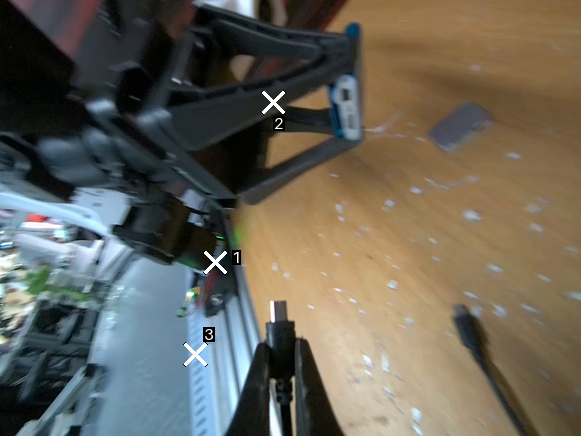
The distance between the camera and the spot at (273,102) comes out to 9.1 centimetres.
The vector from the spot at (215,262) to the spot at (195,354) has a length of 12.9 centimetres.
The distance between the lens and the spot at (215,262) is 40.3 centimetres.
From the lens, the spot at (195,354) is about 35.6 centimetres away.
